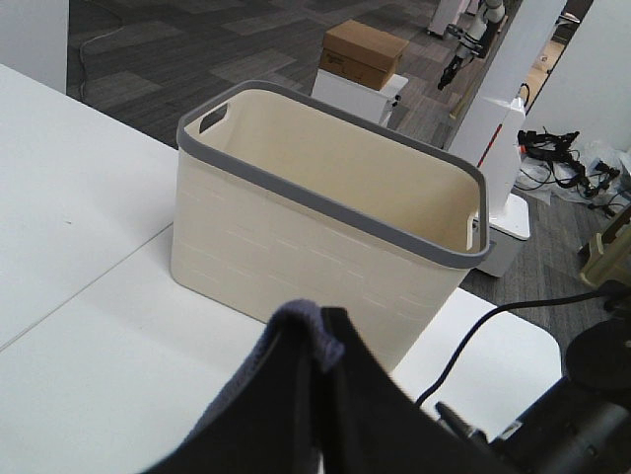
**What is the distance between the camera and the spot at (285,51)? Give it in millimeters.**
3819 millimeters

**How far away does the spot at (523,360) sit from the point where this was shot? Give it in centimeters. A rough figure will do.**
69 centimeters

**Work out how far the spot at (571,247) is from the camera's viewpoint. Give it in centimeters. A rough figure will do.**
262 centimeters

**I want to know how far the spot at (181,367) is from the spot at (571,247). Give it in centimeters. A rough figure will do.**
259 centimeters

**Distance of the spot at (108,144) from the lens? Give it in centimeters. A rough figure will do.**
82 centimeters

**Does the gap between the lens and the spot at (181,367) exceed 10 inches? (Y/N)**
Y

